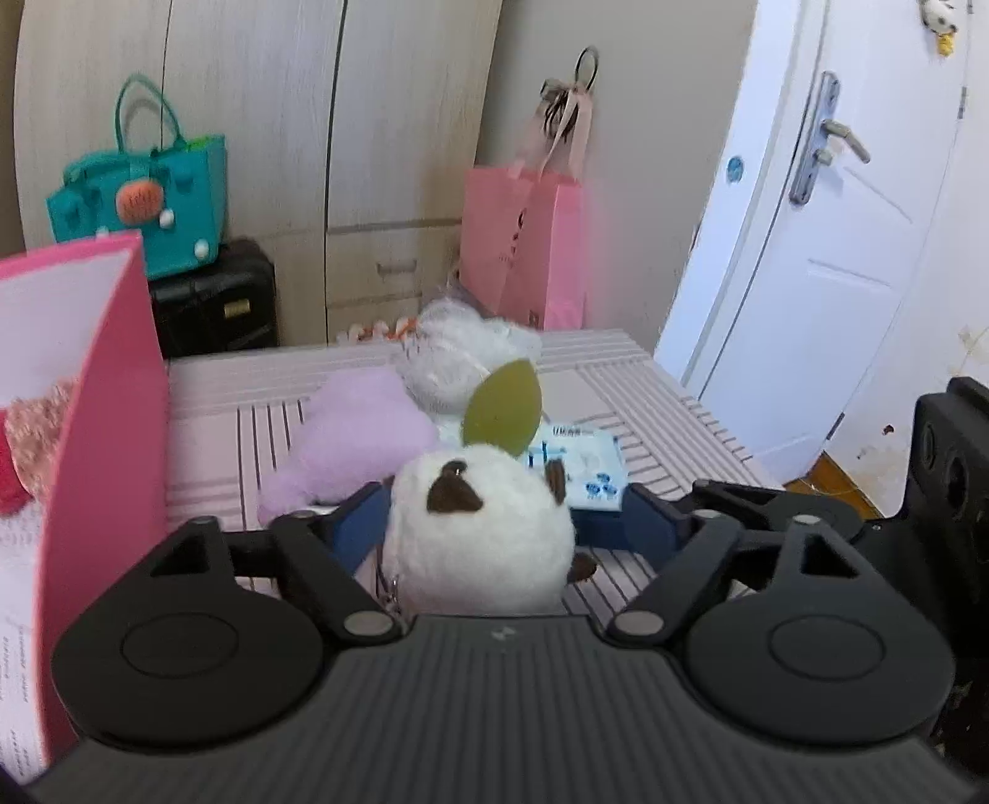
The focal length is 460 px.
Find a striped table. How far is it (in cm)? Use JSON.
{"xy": [649, 396], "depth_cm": 36.0}
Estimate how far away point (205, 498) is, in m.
0.20
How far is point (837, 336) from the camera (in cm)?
83.0
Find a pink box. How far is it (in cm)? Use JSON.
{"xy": [106, 396], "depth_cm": 12.7}
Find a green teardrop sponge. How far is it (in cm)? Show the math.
Location: (504, 412)
Opposite edges: (471, 396), (542, 413)
Apparent size = sqrt((542 - 471)^2 + (413 - 396)^2) = 73 px
True size ≈ 4.1 cm
Depth = focal length * true size / apparent size = 460 * 4.1 / 73 = 25.8 cm
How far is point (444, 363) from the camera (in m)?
0.26
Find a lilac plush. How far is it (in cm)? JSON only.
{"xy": [359, 440], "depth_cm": 21.4}
